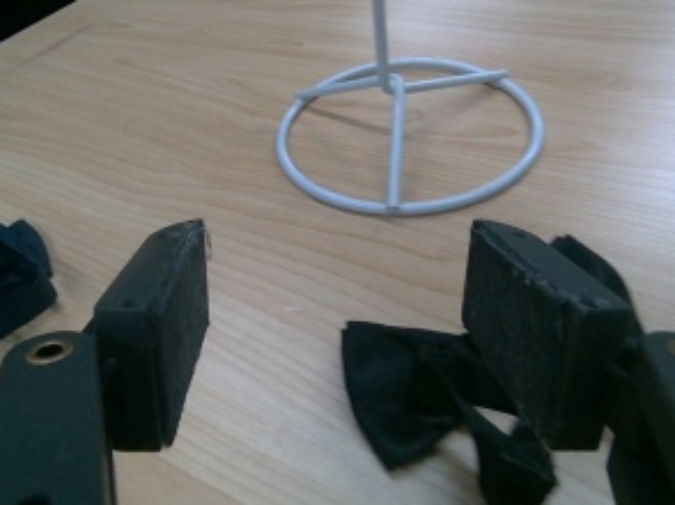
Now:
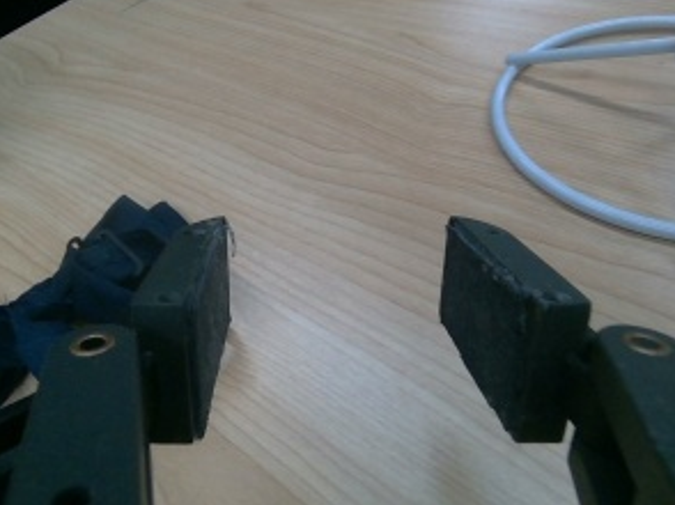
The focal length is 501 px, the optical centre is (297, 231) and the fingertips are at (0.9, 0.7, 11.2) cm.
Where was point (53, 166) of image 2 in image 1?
out of view
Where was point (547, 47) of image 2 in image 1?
[326, 84]
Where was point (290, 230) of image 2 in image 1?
[117, 232]
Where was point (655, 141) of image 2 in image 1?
[384, 148]
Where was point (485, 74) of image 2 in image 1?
[282, 107]
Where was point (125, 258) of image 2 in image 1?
out of view
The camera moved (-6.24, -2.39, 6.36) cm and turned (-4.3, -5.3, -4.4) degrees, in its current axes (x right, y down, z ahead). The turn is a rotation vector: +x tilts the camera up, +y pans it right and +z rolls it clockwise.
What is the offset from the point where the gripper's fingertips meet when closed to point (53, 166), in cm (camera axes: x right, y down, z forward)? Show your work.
In image 1: out of view, so can't triangulate
Estimated depth ≈ 24.8 cm
Right of the camera = (x − centre x) × depth / focal length = (53 − 297) × 24.8 / 501 = -12.1 cm
Down from the camera = (y − centre y) × depth / focal length = (166 − 231) × 24.8 / 501 = -3.2 cm
From the fingertips = (right, down, depth) − fingertips = (-12.1, -3.2, 24.8) − (0.9, 0.7, 11.2) = (-13.0, -3.9, 13.6) cm
Between the fingers? no
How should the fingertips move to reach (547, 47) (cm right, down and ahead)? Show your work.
In image 1: (326, 84)
Lens distortion: small
With the camera's turn undone = (326, 84) rotated by (4.3, 5.3, 4.4) degrees = (387, 45)
Shift in x = 387 − 547 = -160 px
Pixels from centre = 387 − 297 = 90 px
Depth = (focal length × move right − pixels from centre × move ahead) / shift = (501 × (-6.24) − 90 × 6.36) / (-160) = (-3126.24 − 572.4) / (-160) = -3698.64 / (-160) = 23.1 cm
Right of the camera = (x − centre x) × depth / focal length = (547 − 297) × 23.1 / 501 = 11.5 cm
Down from the camera = (y − centre y) × depth / focal length = (47 − 231) × 23.1 / 501 = -8.5 cm
From the fingertips = (right, down, depth) − fingertips = (11.5, -8.5, 23.1) − (0.9, 0.7, 11.2) = (10.6, -9.2, 11.9) cm
Between the fingers? no
